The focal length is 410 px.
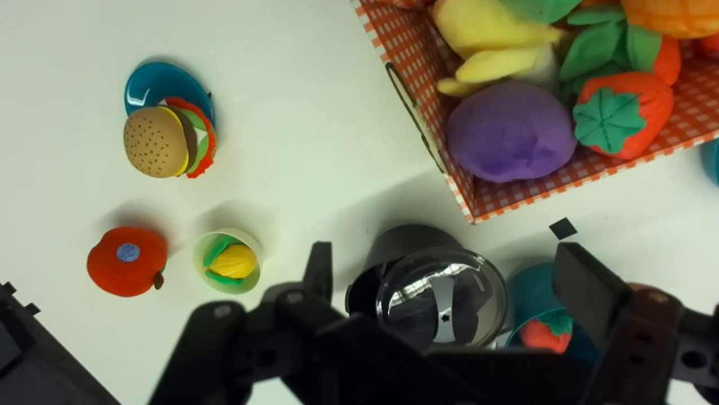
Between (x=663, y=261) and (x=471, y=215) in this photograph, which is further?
(x=663, y=261)

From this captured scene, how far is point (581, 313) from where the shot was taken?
0.455 feet

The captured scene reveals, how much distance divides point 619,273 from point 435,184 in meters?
0.20

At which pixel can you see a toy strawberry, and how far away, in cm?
(544, 337), 39.1 cm

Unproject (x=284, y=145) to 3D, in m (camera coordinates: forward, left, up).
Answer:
(0.413, 0.078, 0.058)

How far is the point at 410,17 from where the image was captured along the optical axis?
1.036 ft

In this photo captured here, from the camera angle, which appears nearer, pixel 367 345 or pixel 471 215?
pixel 367 345

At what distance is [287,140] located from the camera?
410mm

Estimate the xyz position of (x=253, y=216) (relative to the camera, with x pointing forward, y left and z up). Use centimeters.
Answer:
(45.8, 12.1, -1.5)

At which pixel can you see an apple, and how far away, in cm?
(128, 264), 44.0 cm

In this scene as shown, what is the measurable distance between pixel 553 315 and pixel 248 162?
1.111 feet

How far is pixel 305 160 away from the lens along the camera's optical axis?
1.364 ft

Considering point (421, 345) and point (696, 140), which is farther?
point (421, 345)

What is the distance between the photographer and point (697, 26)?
215 millimetres

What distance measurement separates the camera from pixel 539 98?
0.867 ft

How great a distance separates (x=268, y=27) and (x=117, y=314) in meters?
0.45

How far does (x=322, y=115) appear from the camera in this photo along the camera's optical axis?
0.39 m

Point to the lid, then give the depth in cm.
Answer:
[443,298], 33.8 cm

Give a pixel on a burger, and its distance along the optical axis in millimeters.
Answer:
[158,143], 360 millimeters

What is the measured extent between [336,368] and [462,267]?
264mm

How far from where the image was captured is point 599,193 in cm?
37.3
